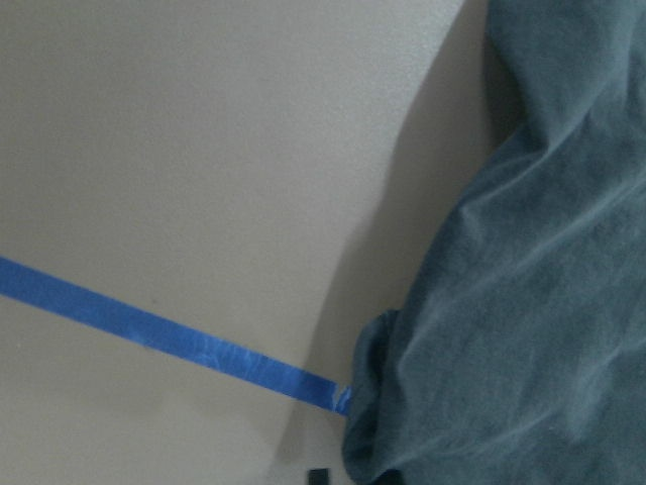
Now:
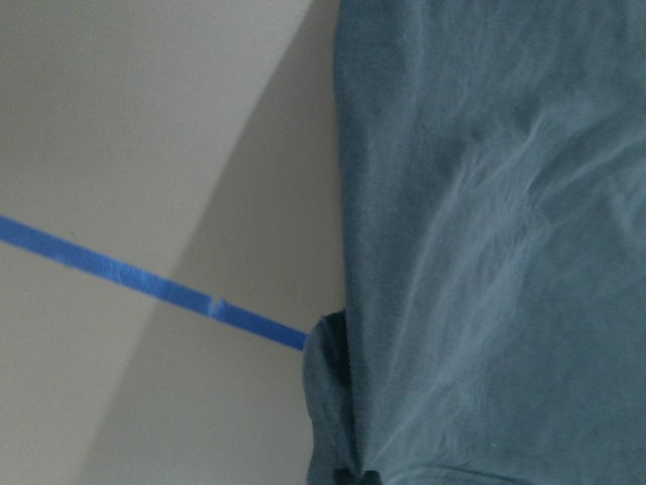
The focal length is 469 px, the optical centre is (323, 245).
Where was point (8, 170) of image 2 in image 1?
[70, 216]
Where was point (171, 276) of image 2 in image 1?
[283, 355]
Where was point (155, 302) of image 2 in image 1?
[263, 393]
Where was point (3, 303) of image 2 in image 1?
[61, 404]
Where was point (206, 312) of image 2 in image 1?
[329, 405]
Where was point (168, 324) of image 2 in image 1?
[279, 423]
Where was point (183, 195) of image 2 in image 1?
[300, 243]
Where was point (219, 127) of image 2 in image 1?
[347, 149]
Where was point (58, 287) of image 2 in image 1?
[134, 378]
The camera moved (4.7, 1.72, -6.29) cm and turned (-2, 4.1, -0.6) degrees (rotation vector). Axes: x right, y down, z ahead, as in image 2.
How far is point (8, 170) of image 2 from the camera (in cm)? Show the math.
Match in image 1: (70, 216)
Lens distortion: small
Without the rotation = (70, 216) rotated by (2, -4.1, 0.6) degrees = (24, 195)
Parallax in y = 195 − 170 = 25 px
Pixels from centre = 195 − 245 = -50 px
Depth = (focal length × move down − pixels from centre × move ahead) ÷ parallax = (469 × 1.72 − (-50) × (-6.29)) ÷ 25 = (806.68 − 314.5) ÷ 25 = 492.18 ÷ 25 = 19.7 cm
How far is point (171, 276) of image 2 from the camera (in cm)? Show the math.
Match in image 1: (283, 355)
Lens distortion: small
Without the rotation = (283, 355) rotated by (2, -4.1, 0.6) degrees = (248, 338)
Parallax in x = 248 − 171 = 77 px
Pixels from centre = 248 − 323 = -75 px
Depth = (focal length × move right − pixels from centre × move ahead) ÷ parallax = (469 × 4.7 − (-75) × (-6.29)) ÷ 77 = (2204.3 − 471.75) ÷ 77 = 1732.55 ÷ 77 = 22.5 cm
